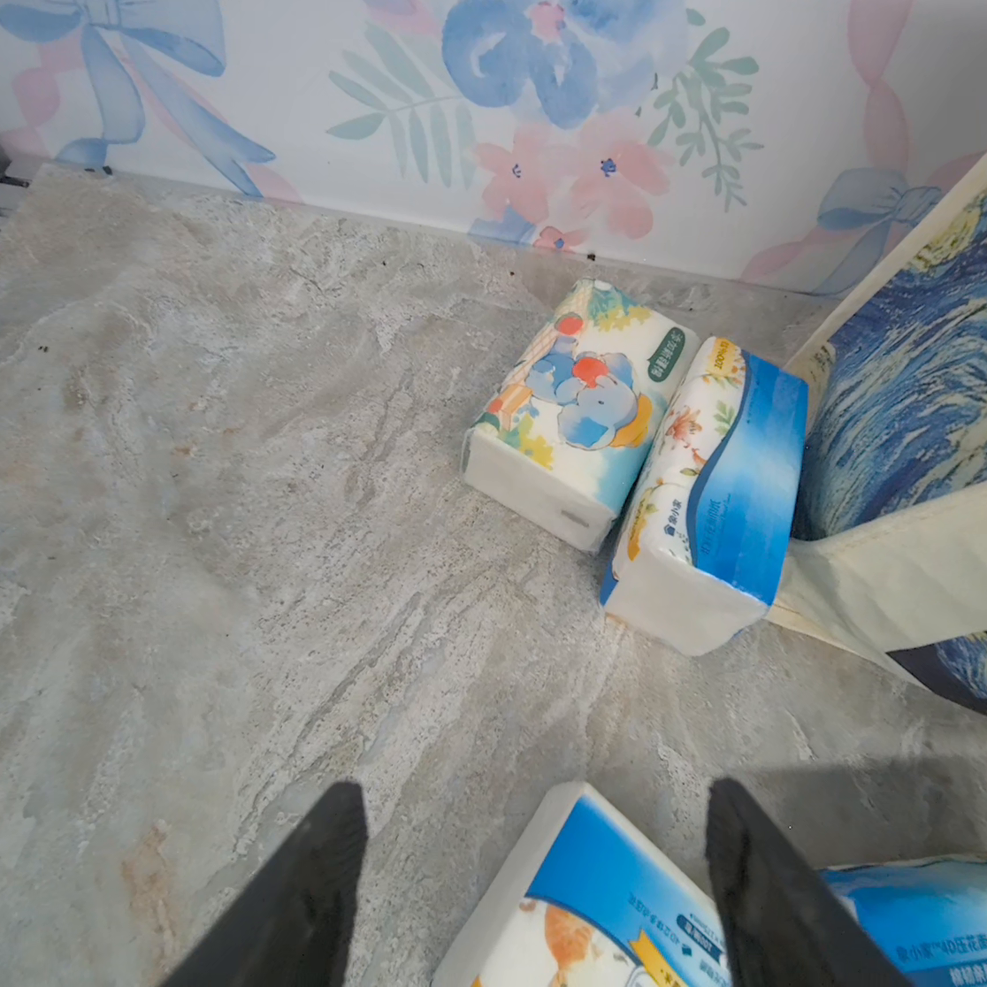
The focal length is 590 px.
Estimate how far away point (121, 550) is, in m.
0.305
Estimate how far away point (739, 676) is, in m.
0.335
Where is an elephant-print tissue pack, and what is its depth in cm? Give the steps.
Position in the image: (560, 439)
Edge pixels: (519, 513), (640, 305)
Span in the image = sqrt((640 - 519)^2 + (513 - 305)^2) = 241 px
Physical span ≈ 14.2 cm
Distance from the camera = focal length * physical span / span in the image = 590 * 14.2 / 241 = 34.8 cm
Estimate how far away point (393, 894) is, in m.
0.261
